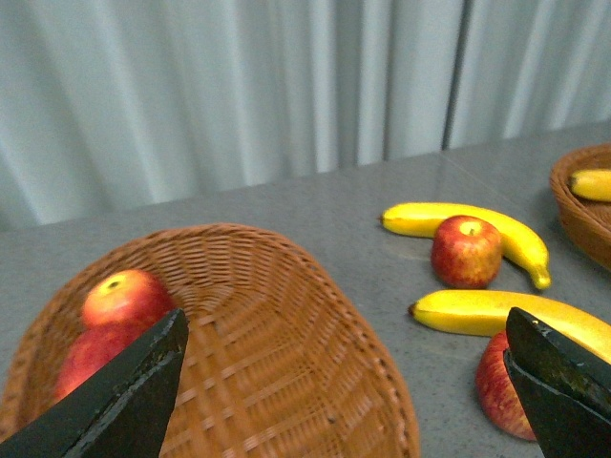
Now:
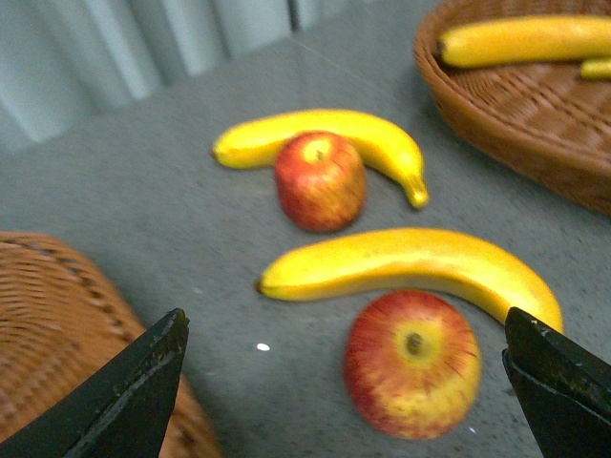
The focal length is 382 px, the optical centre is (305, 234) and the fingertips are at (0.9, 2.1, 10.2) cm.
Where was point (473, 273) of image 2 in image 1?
[585, 338]
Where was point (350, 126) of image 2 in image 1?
[492, 220]
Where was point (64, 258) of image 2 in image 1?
[295, 251]
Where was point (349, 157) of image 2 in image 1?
[496, 237]
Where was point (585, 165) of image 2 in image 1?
out of view
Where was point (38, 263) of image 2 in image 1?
[275, 251]
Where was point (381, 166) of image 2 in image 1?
[511, 255]
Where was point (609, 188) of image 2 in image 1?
out of view
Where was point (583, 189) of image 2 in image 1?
out of view
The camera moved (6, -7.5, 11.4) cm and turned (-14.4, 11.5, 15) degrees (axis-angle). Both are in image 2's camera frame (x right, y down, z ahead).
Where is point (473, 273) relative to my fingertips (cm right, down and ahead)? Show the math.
In image 1: (585, 338)
Lens distortion: small
Without the rotation = (585, 338) rotated by (14.4, -11.5, -15) degrees = (482, 178)
Shift in y = 178 - 273 = -95 px
Pixels from centre = 178 - 234 = -56 px
Depth = (focal length * move down - pixels from centre * move ahead) / shift = (382 * (-7.5) - (-56) * 11.4) / (-95) = (-2865 - (-638.4)) / (-95) = -2226.6 / (-95) = 23.4 cm
Right of the camera = (x - centre x) * depth / focal length = (473 - 305) * 23.4 / 382 = 10.3 cm
Down from the camera = (y - centre y) * depth / focal length = (273 - 234) * 23.4 / 382 = 2.4 cm
Offset = (right, down, depth) - fingertips = (10.3, 2.4, 23.4) - (0.9, 2.1, 10.2) = (9.4, 0.3, 13.2) cm
Between the fingers? no
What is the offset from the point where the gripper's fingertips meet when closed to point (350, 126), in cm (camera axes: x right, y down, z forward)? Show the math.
In image 1: (492, 220)
Lens distortion: small
Without the rotation = (492, 220) rotated by (14.4, -11.5, -15) degrees = (390, 88)
Shift in x = 390 - 350 = 40 px
Pixels from centre = 390 - 305 = 85 px
Depth = (focal length * move right - pixels from centre * move ahead) / shift = (382 * 6 - 85 * 11.4) / 40 = (2292 - 969) / 40 = 1323 / 40 = 33.1 cm
Right of the camera = (x - centre x) * depth / focal length = (350 - 305) * 33.1 / 382 = 3.9 cm
Down from the camera = (y - centre y) * depth / focal length = (126 - 234) * 33.1 / 382 = -9.4 cm
Offset = (right, down, depth) - fingertips = (3.9, -9.4, 33.1) - (0.9, 2.1, 10.2) = (3.0, -11.5, 22.9) cm
Between the fingers? no
